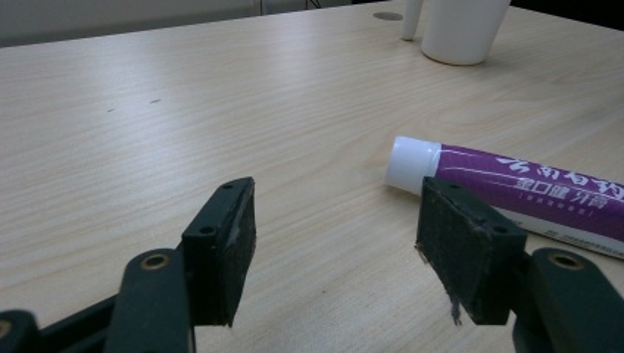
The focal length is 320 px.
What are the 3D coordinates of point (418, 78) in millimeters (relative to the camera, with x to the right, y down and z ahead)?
(102, -94, 306)

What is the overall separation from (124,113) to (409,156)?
0.677ft

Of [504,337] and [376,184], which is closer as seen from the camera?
[504,337]

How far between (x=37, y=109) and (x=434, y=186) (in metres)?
0.28

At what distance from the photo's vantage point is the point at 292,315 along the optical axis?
0.412 ft

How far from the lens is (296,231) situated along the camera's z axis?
158 mm

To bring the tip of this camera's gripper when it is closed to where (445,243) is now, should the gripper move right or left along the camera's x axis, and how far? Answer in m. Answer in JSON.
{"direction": "right", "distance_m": 0.025}

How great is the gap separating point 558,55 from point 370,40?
22.4 cm

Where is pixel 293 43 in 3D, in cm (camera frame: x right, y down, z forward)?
(-2.2, -15.5, 37.1)

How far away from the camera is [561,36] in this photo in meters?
0.44

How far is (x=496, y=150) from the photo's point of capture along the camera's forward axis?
218mm

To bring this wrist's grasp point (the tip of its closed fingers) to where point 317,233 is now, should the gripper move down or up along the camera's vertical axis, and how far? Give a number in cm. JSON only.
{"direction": "down", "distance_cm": 2.0}

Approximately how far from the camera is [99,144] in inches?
8.08

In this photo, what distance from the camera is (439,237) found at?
86mm

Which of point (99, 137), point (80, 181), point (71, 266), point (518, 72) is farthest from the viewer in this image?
point (518, 72)

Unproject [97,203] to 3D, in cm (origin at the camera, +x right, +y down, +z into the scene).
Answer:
(-11.2, 1.4, 16.6)

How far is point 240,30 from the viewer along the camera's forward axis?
0.40 meters

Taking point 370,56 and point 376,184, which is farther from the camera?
point 370,56

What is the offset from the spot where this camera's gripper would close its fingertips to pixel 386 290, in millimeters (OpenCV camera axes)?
(22, 41, 22)

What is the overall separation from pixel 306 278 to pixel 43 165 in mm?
172

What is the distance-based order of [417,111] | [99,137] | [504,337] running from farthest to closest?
[417,111]
[99,137]
[504,337]

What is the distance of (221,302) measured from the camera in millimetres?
70

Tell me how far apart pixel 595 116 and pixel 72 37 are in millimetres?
1604

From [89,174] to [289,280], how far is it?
0.444 feet

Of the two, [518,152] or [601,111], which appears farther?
[601,111]

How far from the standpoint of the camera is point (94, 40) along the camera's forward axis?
1.154 ft

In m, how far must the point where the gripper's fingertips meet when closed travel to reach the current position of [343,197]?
0.06
